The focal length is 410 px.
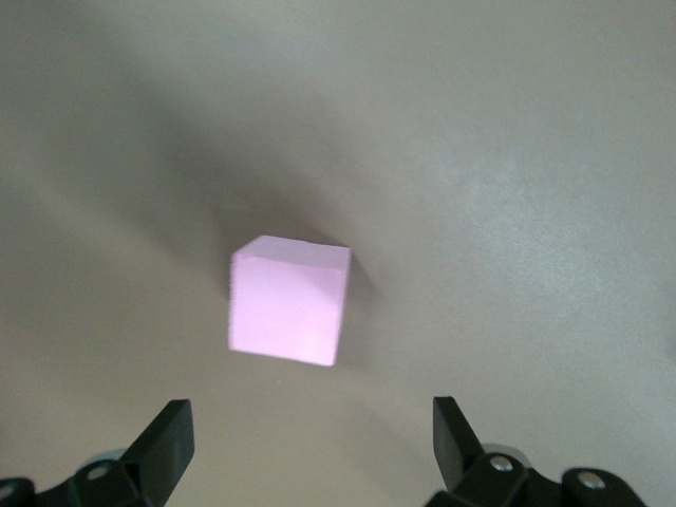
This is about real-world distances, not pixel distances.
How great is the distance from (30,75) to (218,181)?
5.89 inches

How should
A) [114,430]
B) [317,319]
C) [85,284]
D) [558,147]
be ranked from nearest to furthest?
[317,319], [558,147], [85,284], [114,430]

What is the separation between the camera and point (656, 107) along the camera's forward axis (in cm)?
24.9

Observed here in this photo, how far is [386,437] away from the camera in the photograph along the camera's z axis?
31.6 cm

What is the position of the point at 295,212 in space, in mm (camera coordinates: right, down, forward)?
(-31, -29, 284)

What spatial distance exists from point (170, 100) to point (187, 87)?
1.5cm

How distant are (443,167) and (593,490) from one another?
0.209 m

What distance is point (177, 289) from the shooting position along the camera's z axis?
0.306 metres

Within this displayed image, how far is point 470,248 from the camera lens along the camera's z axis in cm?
27.8

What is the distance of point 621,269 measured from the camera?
0.889 ft

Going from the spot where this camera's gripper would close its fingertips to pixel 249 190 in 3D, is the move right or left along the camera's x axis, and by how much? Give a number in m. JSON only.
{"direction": "left", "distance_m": 0.052}

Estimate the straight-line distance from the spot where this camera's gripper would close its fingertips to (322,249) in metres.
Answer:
0.126

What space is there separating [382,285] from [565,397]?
15.7 cm

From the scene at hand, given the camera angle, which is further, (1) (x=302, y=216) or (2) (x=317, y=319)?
(1) (x=302, y=216)

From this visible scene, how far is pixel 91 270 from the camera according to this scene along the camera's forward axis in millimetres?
309

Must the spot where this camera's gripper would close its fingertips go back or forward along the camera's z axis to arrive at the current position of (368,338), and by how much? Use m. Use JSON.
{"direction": "forward", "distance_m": 0.135}

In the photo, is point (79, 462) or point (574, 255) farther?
point (79, 462)

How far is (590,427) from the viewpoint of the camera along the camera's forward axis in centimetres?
29.7

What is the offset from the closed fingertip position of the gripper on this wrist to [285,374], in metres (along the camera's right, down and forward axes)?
(-0.031, 0.032, 0.149)

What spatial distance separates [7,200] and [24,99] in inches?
2.96

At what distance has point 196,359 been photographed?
1.041 feet

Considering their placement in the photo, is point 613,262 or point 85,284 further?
point 85,284

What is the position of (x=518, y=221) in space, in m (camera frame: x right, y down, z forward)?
(0.118, -0.023, 0.271)

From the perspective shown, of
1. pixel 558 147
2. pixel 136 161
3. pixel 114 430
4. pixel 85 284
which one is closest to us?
pixel 558 147

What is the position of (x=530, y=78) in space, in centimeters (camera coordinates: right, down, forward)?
(11.8, -11.0, 25.2)

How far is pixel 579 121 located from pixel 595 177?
37 mm

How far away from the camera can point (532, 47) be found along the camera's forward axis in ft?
0.814
